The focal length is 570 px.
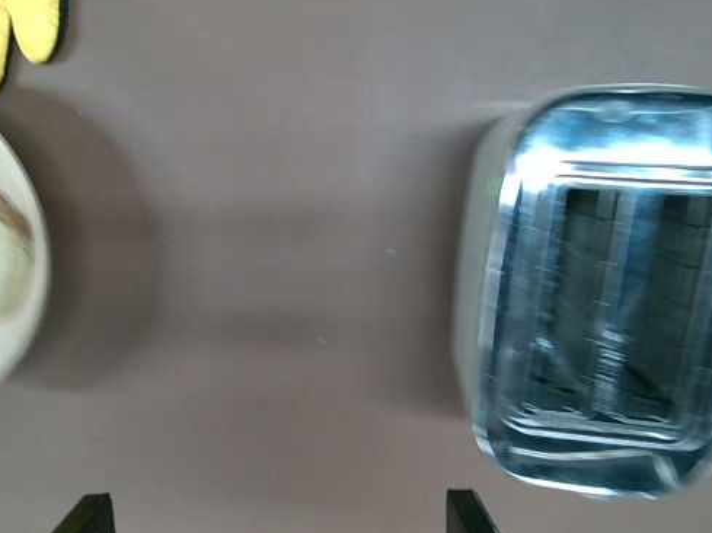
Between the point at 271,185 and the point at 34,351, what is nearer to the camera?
the point at 271,185

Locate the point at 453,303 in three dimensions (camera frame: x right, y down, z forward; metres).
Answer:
(0.089, 0.035, 0.525)

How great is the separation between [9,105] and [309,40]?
11.59 inches

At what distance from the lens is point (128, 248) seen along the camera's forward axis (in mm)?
539

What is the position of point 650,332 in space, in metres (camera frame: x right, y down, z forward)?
(0.197, 0.045, 0.388)

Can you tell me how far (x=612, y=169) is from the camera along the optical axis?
0.322m

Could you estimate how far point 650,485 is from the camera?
1.156 feet

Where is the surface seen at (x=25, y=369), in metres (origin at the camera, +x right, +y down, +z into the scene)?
(-0.354, 0.110, 0.573)

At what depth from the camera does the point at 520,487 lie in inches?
21.84

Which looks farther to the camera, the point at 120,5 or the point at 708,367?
the point at 120,5

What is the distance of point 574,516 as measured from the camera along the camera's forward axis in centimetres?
55.6

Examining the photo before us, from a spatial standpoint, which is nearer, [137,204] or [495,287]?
[495,287]

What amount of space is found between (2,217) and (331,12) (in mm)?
351

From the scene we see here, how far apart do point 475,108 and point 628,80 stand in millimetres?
123

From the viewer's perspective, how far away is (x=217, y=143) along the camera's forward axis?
0.515 meters

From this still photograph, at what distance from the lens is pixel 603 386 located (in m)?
0.357

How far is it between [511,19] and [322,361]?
342mm

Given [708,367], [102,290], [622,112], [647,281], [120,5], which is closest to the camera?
[622,112]

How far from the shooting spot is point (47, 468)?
592mm

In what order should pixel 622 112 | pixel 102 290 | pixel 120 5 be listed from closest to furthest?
pixel 622 112, pixel 120 5, pixel 102 290

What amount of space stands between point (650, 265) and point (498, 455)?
0.532ft

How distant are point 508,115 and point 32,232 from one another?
0.437 meters

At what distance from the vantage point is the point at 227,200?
0.524m
